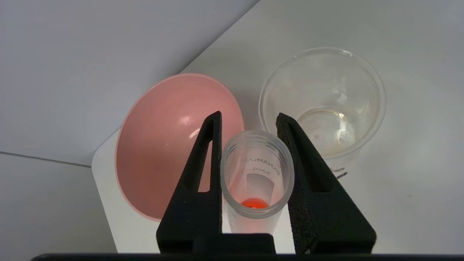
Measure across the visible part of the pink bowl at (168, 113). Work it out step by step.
True size ≈ 14.9 cm
Opposite edges: (121, 190), (220, 82)
Size in the image = √((220 - 121)² + (190 - 82)²) = 147 px
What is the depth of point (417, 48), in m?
0.241
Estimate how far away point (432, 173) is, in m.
0.208
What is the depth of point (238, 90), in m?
0.308
